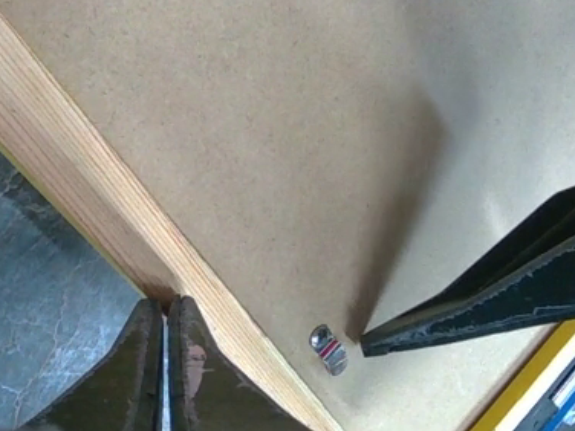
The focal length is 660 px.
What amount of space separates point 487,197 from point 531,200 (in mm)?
27

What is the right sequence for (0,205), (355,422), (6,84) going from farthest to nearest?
(355,422) > (0,205) > (6,84)

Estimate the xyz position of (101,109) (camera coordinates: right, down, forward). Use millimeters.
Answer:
(-37, -21, 127)

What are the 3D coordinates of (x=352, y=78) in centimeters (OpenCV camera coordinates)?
(1.5, -3.4, 17.0)

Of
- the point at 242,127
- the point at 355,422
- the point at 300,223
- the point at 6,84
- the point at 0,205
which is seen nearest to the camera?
the point at 6,84

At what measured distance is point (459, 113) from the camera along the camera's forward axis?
204mm

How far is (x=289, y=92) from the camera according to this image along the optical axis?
158mm

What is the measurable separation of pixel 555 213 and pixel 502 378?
11.4 centimetres

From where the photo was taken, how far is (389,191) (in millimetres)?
196

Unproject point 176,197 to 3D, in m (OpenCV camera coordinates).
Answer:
(-0.025, -0.004, 0.147)

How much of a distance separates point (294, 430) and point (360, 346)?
0.127 m

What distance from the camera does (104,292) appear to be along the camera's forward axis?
0.514 ft

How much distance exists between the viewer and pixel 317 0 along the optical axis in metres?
0.154

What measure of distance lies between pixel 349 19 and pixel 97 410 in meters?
0.115

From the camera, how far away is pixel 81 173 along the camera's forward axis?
12.2cm

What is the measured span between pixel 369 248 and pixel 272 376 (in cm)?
4.8

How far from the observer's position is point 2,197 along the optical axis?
0.131 meters

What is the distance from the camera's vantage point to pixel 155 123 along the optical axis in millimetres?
136

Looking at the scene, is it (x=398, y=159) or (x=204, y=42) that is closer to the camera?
(x=204, y=42)

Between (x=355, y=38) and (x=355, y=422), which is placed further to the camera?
(x=355, y=422)

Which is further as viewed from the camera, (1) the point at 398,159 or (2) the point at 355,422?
(2) the point at 355,422

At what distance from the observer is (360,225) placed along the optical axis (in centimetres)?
19.3

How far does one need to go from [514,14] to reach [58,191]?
145 mm
